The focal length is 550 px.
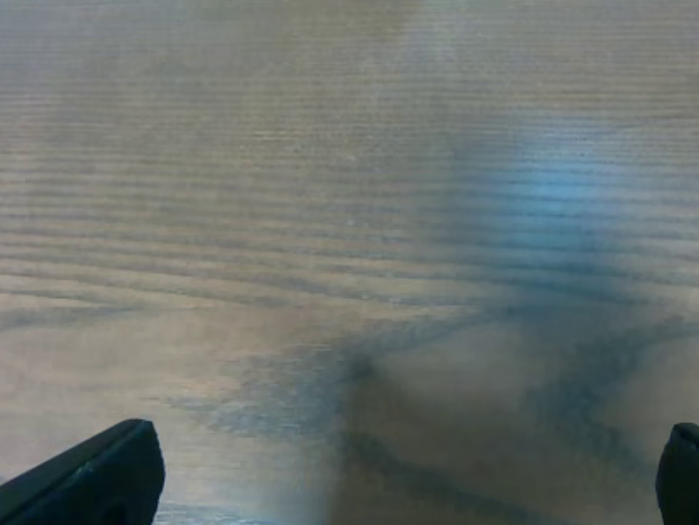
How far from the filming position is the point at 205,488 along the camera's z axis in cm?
18.2

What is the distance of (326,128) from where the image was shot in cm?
23.6

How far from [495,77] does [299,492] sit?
0.602ft

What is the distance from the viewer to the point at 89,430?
0.646 ft

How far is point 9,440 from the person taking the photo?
0.657 ft

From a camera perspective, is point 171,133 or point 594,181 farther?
point 171,133

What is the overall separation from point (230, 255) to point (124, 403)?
0.064m

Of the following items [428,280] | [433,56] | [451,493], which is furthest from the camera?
[433,56]

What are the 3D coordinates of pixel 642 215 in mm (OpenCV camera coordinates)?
(111, -18, 196)

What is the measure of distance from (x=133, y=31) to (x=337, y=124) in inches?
4.92

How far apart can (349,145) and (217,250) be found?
0.069 m

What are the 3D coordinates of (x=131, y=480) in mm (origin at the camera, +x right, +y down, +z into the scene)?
(-35, 35, 92)

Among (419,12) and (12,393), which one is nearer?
(12,393)

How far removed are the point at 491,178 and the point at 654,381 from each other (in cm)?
9.5

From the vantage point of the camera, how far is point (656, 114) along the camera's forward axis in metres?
0.213

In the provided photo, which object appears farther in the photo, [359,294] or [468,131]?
[468,131]

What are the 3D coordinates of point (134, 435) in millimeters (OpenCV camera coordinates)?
(-35, 28, 93)

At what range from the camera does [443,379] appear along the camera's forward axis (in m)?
0.183

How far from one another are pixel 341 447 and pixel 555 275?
0.096 metres

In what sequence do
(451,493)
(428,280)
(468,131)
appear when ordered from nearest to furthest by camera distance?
(451,493), (428,280), (468,131)

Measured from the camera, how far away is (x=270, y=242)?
21.7cm

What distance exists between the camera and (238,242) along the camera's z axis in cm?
21.9

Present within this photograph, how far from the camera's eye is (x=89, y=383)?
20.4cm
